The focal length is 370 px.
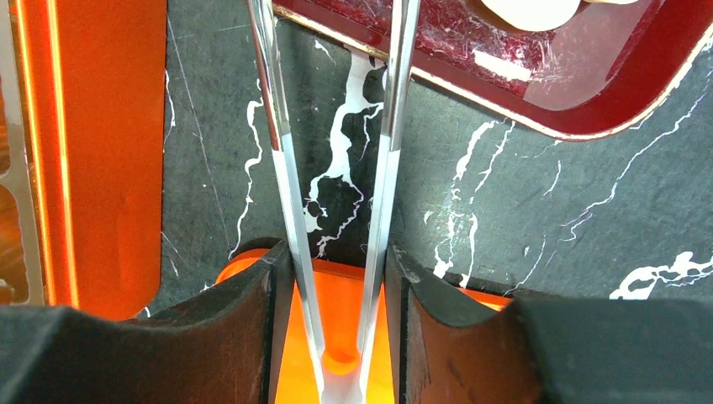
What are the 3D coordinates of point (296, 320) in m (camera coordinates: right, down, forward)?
(-0.029, 0.055, 0.174)

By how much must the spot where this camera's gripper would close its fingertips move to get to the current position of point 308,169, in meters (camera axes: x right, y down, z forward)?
(-0.013, -0.033, 0.008)

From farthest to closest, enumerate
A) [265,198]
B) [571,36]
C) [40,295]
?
[265,198], [571,36], [40,295]

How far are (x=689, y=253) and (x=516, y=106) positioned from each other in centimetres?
11.3

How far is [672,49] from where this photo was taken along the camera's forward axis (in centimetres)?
12.0

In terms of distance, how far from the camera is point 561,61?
134 mm

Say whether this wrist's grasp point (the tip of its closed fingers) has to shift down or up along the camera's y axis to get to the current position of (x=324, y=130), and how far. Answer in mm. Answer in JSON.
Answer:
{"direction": "up", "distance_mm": 49}

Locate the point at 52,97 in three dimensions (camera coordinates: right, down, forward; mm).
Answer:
(-82, -29, 97)

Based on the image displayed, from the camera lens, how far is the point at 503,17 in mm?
120

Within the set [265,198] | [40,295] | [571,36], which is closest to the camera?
[40,295]

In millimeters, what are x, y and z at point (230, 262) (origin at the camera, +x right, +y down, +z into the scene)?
(-60, 27, 173)

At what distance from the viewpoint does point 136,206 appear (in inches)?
5.78

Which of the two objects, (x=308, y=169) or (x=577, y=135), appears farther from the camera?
(x=308, y=169)

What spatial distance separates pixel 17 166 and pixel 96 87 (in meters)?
0.031

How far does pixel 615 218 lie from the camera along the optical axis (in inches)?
6.22

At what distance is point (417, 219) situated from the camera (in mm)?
163

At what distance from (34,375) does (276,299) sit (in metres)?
0.079

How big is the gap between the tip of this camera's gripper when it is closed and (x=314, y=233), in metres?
0.023

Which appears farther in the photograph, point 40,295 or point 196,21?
point 196,21

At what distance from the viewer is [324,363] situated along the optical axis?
171mm

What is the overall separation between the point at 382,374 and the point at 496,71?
147mm

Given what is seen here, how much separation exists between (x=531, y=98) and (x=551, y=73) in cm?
1.1

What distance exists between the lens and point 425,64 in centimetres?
12.8

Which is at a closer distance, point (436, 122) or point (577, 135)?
point (577, 135)

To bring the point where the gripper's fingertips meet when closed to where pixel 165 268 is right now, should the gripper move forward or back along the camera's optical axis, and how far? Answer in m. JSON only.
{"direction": "forward", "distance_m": 0.030}

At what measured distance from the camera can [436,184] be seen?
0.515 feet

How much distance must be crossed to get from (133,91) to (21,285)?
7.6 cm
